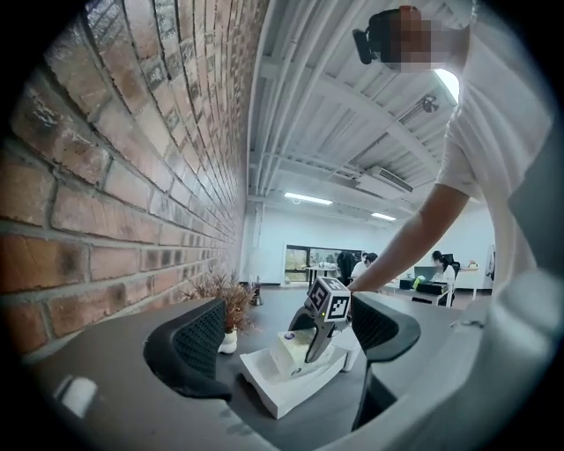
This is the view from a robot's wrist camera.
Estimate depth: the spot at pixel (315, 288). 0.28 meters
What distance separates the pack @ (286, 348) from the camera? 0.23 meters
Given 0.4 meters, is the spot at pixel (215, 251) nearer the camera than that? no
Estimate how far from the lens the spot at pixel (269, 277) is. 3.72 meters
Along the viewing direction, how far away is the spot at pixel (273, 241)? 3.84 meters
